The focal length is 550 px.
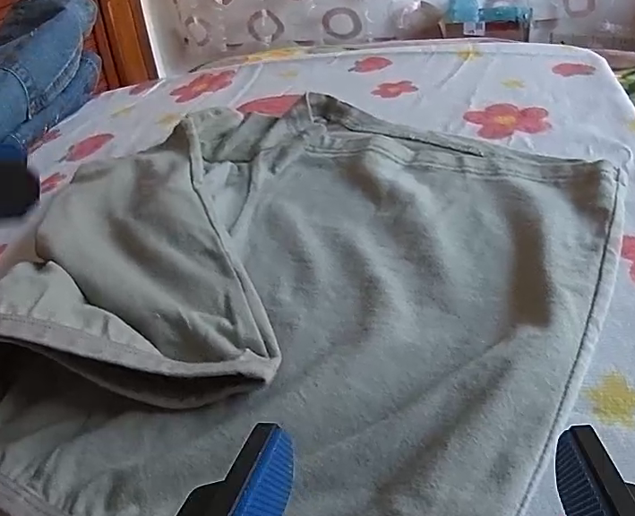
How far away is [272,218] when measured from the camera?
21.6 cm

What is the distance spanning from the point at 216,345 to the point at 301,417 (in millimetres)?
32

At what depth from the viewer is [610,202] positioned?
196 millimetres

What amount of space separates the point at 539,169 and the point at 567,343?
0.303 feet

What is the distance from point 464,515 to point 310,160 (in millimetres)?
170

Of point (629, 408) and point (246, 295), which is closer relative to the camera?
point (629, 408)

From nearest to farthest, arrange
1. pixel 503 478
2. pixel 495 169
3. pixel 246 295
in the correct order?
pixel 503 478 → pixel 246 295 → pixel 495 169

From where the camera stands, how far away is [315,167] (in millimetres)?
242

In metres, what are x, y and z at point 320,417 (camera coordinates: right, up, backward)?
(0.000, -0.039, -0.141)

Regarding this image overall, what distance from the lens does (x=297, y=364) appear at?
15.7 centimetres

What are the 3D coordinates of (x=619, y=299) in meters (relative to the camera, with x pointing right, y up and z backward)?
(0.092, -0.012, -0.161)

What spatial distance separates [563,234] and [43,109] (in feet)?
1.276

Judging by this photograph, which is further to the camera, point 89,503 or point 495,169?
point 495,169

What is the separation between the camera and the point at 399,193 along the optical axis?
0.212m

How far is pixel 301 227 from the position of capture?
208mm

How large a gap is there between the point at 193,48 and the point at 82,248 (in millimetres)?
2615

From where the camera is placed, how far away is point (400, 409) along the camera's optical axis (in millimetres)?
138

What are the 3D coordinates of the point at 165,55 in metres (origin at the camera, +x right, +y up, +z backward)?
(-0.754, 0.973, -2.624)

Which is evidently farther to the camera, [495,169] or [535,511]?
[495,169]

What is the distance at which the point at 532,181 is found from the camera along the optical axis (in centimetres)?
21.0

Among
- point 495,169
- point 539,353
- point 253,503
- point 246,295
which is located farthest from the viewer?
point 495,169

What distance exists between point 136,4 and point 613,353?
258.3 cm

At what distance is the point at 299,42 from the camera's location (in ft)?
7.940
